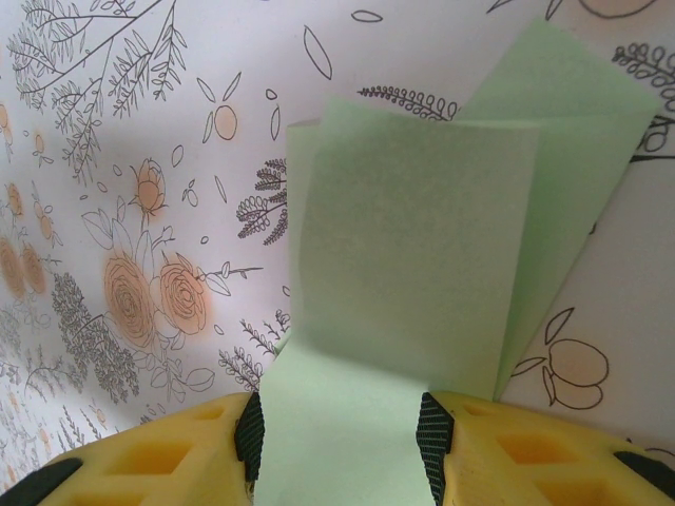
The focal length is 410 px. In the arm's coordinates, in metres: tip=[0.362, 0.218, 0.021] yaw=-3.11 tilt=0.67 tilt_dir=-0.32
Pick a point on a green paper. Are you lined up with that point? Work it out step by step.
Green paper: at (592, 111)
Where the gripper would land, going straight down: (368, 390)
Gap right in the picture ≈ 0.042 m
Gap up in the picture ≈ 0.062 m
Picture right, in the arm's axes = (cos(yaw), sin(yaw)) = (cos(-3.11), sin(-3.11)) = (-1.000, -0.032)
Picture up, in the arm's axes = (-sin(yaw), cos(yaw)) = (0.032, -1.000)
Move = gap right · picture right + gap up · picture up = 0.042 · (-1.000, -0.032) + 0.062 · (0.032, -1.000) = (-0.040, -0.063) m
New position = tip + move = (0.362, 0.218) + (-0.040, -0.063) = (0.322, 0.155) m
Distance to move = √((-0.040)² + (-0.063)²) = 0.075 m
Lined up (within 0.02 m)? 0.075 ≥ 0.02, so no
